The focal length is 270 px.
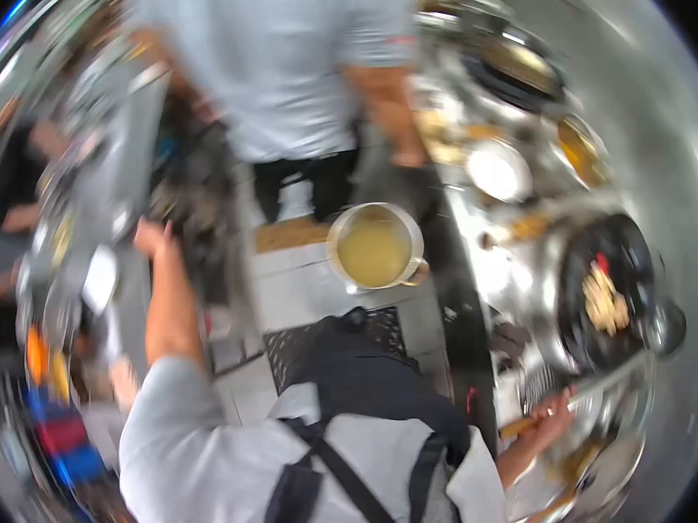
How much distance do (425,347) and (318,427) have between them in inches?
47.60

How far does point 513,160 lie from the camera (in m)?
0.57

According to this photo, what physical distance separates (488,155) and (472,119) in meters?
0.28

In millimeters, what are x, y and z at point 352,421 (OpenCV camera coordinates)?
(5, 164, 240)

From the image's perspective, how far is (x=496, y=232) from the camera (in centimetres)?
61.4

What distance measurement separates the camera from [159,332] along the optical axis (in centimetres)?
32.0

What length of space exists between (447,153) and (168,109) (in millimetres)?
1208

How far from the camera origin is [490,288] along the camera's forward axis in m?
0.61

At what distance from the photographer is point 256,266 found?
4.520 feet

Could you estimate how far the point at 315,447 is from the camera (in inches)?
7.20

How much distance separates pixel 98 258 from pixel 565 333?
1.31m

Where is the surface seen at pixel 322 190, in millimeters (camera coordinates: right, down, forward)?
(-127, -353, 1293)

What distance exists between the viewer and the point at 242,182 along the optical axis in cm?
134.7

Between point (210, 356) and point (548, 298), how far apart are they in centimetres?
112.8

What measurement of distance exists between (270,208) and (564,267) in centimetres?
129.2

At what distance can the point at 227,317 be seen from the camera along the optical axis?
3.766 ft

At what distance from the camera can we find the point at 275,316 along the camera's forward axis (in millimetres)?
1389

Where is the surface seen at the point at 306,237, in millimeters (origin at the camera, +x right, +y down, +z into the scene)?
(-236, -138, 1496)
